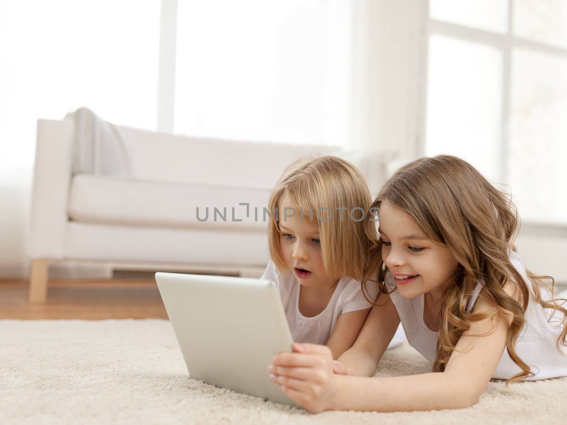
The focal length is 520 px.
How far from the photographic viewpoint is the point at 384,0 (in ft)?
11.1

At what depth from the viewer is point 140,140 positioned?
7.81 feet

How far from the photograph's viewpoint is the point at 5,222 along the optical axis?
8.80 ft

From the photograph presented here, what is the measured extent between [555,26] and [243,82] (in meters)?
2.40

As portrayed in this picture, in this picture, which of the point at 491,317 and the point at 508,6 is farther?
the point at 508,6

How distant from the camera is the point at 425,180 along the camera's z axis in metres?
0.77

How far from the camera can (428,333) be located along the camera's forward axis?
0.88 m

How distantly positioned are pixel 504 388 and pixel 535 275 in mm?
195

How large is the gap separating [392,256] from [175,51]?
2.72 m

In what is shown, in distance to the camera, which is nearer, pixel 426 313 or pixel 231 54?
pixel 426 313

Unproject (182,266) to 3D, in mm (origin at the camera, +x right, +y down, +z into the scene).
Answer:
(-356, 190, 1830)

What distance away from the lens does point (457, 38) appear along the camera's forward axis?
11.8 ft

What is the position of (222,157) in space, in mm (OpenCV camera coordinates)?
(-294, -264, 2479)

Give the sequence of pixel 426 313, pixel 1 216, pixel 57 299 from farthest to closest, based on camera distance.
pixel 1 216 > pixel 57 299 > pixel 426 313

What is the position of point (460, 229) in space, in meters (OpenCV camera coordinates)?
(0.26, 0.02, 0.75)

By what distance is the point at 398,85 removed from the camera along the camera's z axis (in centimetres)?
342

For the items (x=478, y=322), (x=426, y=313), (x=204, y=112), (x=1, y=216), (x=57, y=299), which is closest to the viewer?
(x=478, y=322)

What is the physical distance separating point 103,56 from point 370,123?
5.45ft

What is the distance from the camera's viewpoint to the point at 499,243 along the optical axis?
30.2 inches

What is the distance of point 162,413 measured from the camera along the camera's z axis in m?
0.59

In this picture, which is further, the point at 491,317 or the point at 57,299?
the point at 57,299

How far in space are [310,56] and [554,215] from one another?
2054mm

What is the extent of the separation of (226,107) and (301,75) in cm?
54
